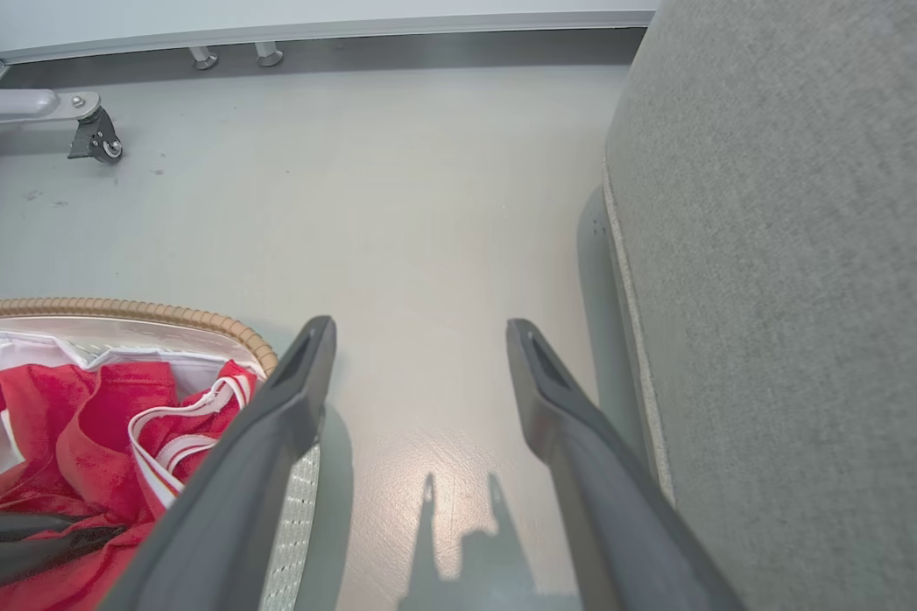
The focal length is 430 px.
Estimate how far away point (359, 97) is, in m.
0.570
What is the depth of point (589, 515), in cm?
6.5
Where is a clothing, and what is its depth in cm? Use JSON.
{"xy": [114, 443], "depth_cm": 26.4}
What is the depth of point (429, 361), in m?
0.391
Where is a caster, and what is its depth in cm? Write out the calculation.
Location: (95, 143)
Endpoints: (94, 158), (101, 109)
Size in pixels = √((101 − 94)² + (158 − 109)²) = 49 px
True size ≈ 6.2 cm
Depth = focal length × true size ÷ size in pixels = 430 × 6.2 ÷ 49 = 54.4 cm
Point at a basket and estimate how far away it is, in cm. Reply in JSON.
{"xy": [99, 323], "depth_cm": 29.0}
